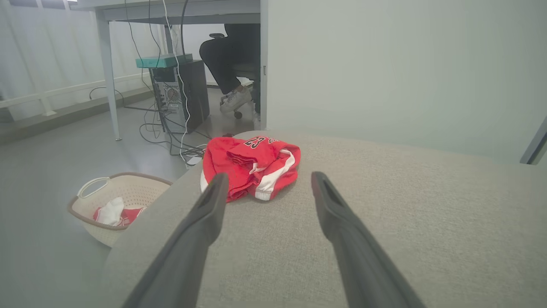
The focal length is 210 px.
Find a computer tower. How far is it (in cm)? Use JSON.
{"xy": [179, 93], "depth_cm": 136.1}
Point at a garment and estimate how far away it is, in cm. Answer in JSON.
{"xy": [250, 167], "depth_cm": 34.1}
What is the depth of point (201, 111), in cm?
174.6
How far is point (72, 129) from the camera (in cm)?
163.7
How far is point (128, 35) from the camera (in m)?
2.278
